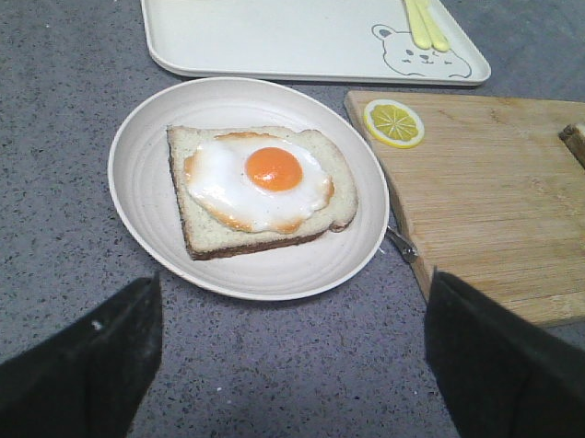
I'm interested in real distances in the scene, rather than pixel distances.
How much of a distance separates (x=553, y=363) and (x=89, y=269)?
0.854 feet

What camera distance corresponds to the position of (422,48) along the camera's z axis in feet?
1.72

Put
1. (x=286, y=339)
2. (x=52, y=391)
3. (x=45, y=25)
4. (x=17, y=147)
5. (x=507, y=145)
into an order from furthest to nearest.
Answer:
1. (x=507, y=145)
2. (x=45, y=25)
3. (x=17, y=147)
4. (x=286, y=339)
5. (x=52, y=391)

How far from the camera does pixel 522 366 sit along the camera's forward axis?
2.96 inches

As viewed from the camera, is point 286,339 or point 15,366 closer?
point 15,366

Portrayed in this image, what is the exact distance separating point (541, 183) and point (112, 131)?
377 mm

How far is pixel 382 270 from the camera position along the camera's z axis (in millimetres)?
331

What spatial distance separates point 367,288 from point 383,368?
0.178 ft

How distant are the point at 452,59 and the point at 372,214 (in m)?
0.30

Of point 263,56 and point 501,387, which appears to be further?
point 263,56

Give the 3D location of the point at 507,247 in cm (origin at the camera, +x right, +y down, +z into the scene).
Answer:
(17.1, 2.3, 36.4)

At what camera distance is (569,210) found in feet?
1.35

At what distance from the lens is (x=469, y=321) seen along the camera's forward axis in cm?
8.8

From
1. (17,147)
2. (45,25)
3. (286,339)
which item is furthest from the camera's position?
(45,25)

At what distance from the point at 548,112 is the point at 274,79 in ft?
1.00

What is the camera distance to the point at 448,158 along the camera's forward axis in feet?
1.34

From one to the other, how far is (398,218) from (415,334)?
0.09 metres

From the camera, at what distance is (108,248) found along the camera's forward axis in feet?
0.94

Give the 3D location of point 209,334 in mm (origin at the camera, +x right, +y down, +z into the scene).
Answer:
(-49, 68, 273)

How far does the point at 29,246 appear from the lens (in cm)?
27.3

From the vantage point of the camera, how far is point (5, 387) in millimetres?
65

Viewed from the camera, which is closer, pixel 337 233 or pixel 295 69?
pixel 337 233

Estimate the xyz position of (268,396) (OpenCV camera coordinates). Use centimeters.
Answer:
(-1.4, 10.0, 26.2)
